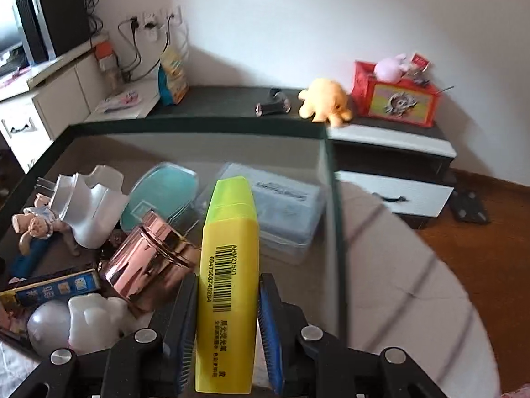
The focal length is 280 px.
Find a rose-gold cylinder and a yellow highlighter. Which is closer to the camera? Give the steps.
Rose-gold cylinder: at (145, 272), depth ≈ 15.9 cm
Yellow highlighter: at (229, 251), depth ≈ 11.2 cm
Depths: 11.2 < 15.9
Closer: yellow highlighter
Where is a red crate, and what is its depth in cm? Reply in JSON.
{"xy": [371, 94], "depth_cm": 86.6}
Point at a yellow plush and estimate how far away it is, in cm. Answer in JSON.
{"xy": [326, 98], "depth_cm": 85.0}
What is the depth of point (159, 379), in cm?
6.3
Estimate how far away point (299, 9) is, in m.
0.857
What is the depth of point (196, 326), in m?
0.103
